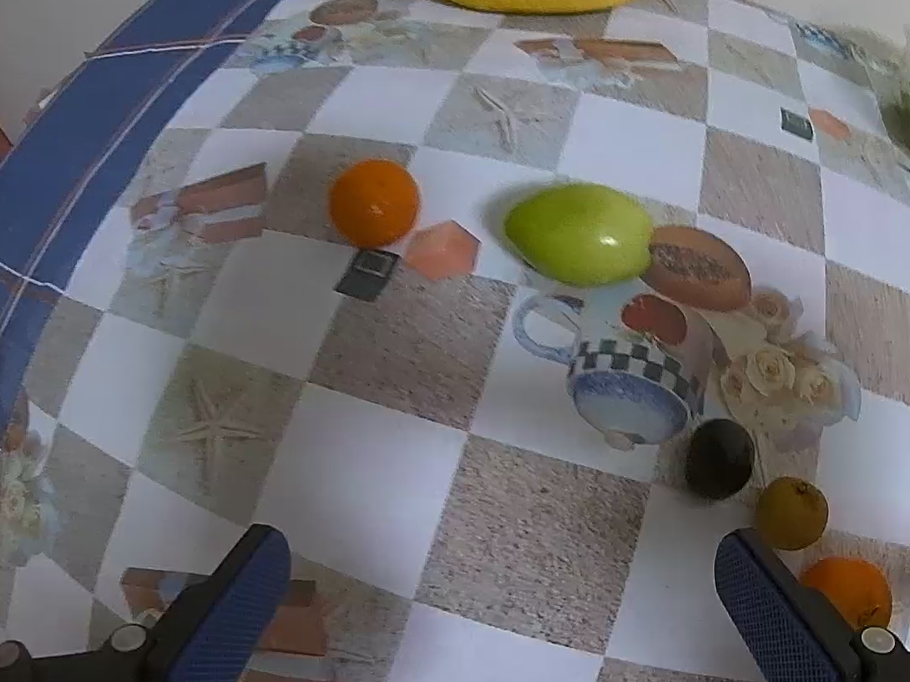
<question>Which side edge of the image is the round orange at <375, 199> not nearer to than the green apple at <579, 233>, right or left? Answer in JSON.</question>
<answer>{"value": "right"}</answer>
<question>If this image had been mistakenly mirrored left-to-right, on which side of the dark fruit at <719, 467> would the round orange at <375, 199> appear, right or left? Answer in JSON.</question>
<answer>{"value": "right"}</answer>
<question>Approaching the dark fruit at <719, 467> to sweep it apart from the green apple: come at it from the left or right, in camera terms? Answer in JSON.</question>
<answer>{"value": "left"}</answer>
<question>After mirroring the image top-to-bottom, which would appear higher, the round orange at <375, 199> or the dark fruit at <719, 467>? Answer in JSON.</question>
<answer>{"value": "the dark fruit"}</answer>
<question>If this photo were turned upside down, which would then appear lower in it: the dark fruit at <719, 467> or the green apple? Answer in JSON.</question>
<answer>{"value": "the green apple"}</answer>
